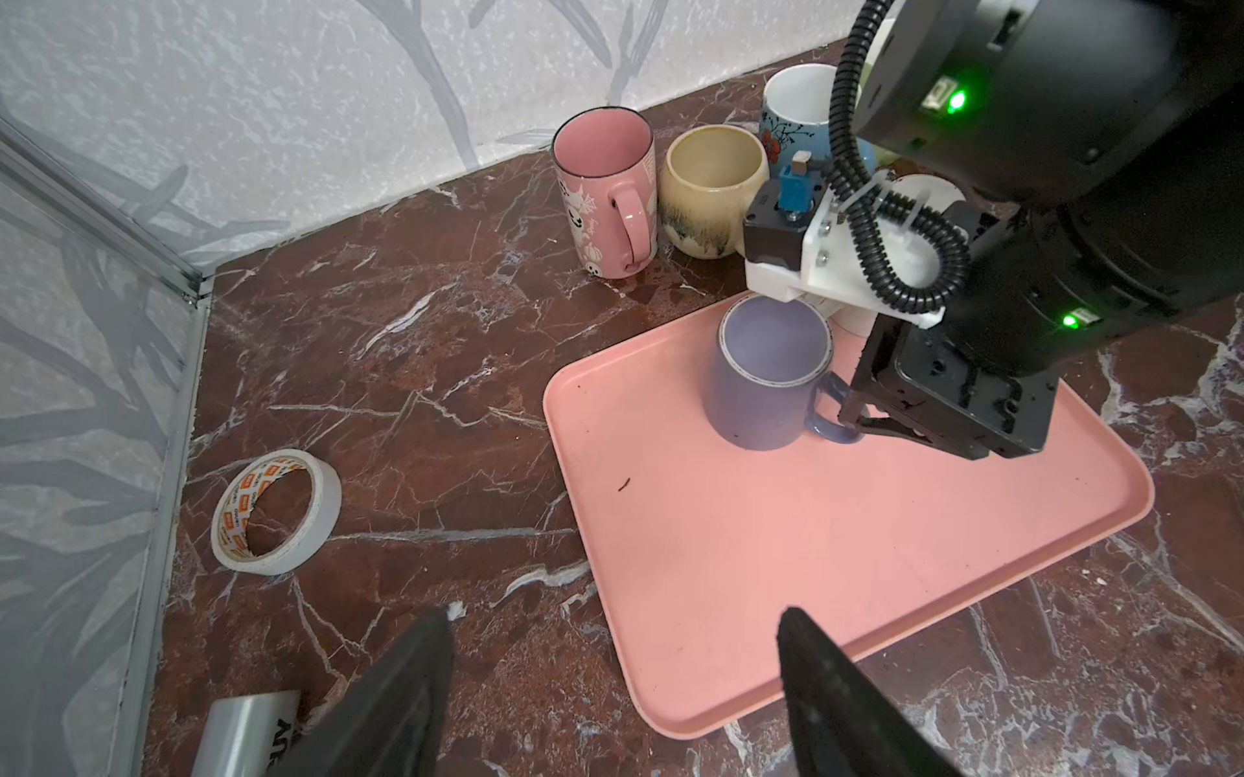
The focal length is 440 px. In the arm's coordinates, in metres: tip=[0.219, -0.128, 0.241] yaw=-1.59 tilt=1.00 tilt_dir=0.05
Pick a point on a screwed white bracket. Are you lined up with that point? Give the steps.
Screwed white bracket: pixel (808, 268)
Where the gripper would land, going straight down: (654, 654)
Error right in the image: about 0.085 m
Error up in the image: about 0.143 m
Image right, in the arm's axes = (cos(yaw), sin(yaw)) = (cos(-1.59), sin(-1.59)) = (-0.019, -1.000)
Image up, in the arm's axes = (-sin(yaw), cos(yaw)) = (1.000, -0.019)
Move = error right * image right + error up * image up = 0.085 * (-0.019, -1.000) + 0.143 * (1.000, -0.019) = (0.141, -0.088) m
New position = tip + move = (0.219, -0.128) + (0.141, -0.088) = (0.360, -0.216) m
Length of the move = sqrt(0.141^2 + (-0.088)^2) = 0.166 m
Lined up (within 0.02 m)? 0.166 >= 0.02, so no
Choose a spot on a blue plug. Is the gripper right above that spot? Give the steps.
Blue plug: pixel (794, 184)
Where the gripper would land, going straight down: (654, 654)
Error right in the image: about 0.078 m
Error up in the image: about 0.166 m
Image right, in the arm's axes = (cos(yaw), sin(yaw)) = (cos(-1.59), sin(-1.59)) = (-0.019, -1.000)
Image up, in the arm's axes = (-sin(yaw), cos(yaw)) = (1.000, -0.019)
Move = error right * image right + error up * image up = 0.078 * (-0.019, -1.000) + 0.166 * (1.000, -0.019) = (0.165, -0.081) m
New position = tip + move = (0.219, -0.128) + (0.165, -0.081) = (0.384, -0.209) m
Length of the move = sqrt(0.165^2 + (-0.081)^2) = 0.184 m
Lined up (within 0.02 m)? 0.184 >= 0.02, so no
